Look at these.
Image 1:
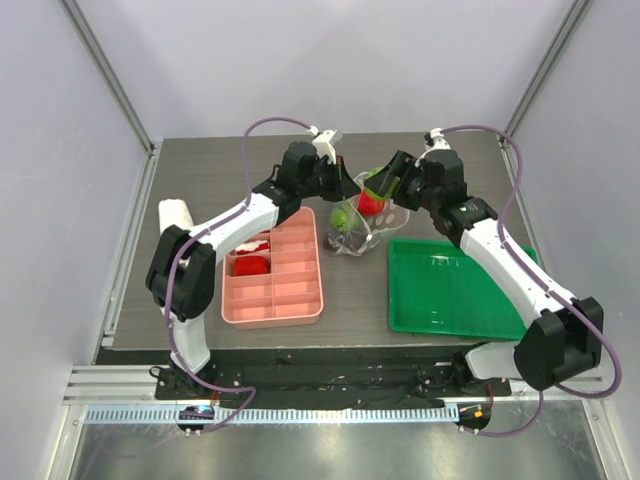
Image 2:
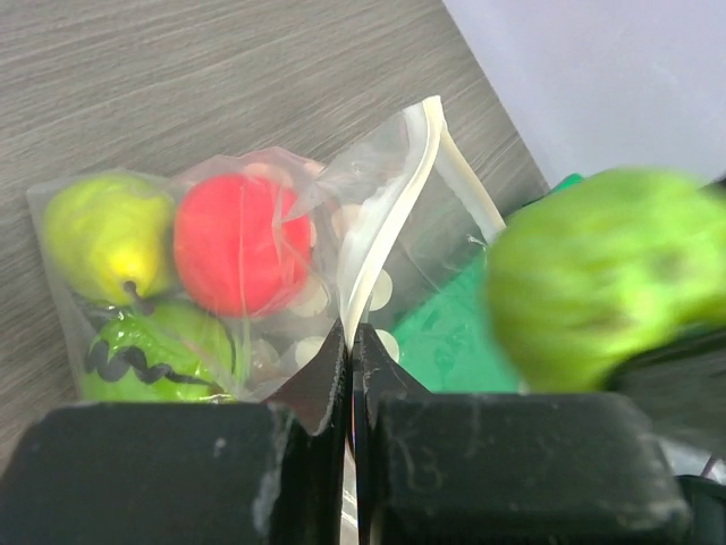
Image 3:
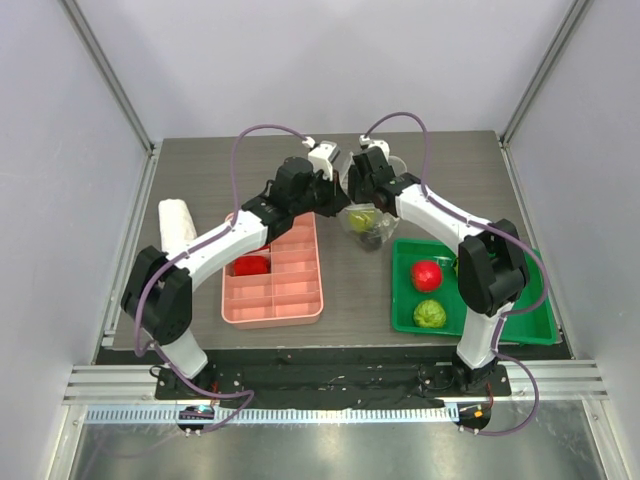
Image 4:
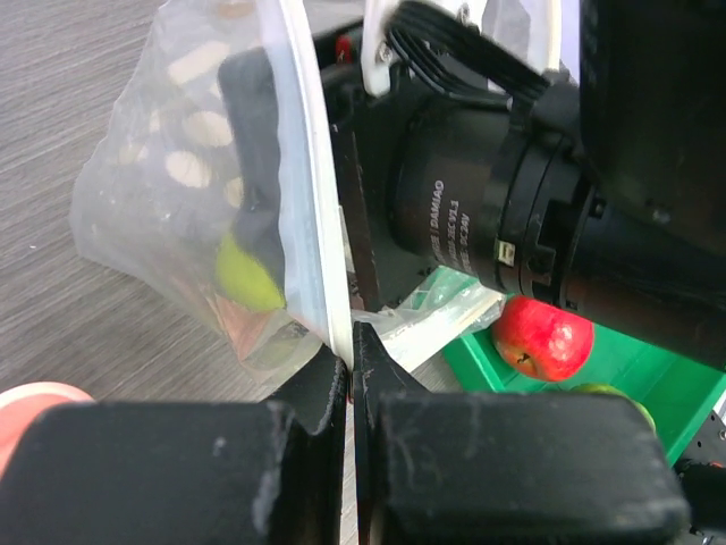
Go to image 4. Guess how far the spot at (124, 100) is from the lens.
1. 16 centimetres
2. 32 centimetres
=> 2
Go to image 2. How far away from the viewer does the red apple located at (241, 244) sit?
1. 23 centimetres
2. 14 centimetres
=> 1
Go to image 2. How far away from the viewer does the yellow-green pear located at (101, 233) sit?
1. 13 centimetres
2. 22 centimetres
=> 2
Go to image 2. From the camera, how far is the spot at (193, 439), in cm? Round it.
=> 3 centimetres
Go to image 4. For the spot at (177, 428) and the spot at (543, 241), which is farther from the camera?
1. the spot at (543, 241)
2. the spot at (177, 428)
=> 1
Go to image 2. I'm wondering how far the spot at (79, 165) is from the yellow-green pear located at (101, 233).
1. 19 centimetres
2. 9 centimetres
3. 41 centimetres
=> 2
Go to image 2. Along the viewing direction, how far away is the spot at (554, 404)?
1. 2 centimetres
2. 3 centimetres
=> 2
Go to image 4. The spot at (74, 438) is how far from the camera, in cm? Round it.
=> 3 centimetres
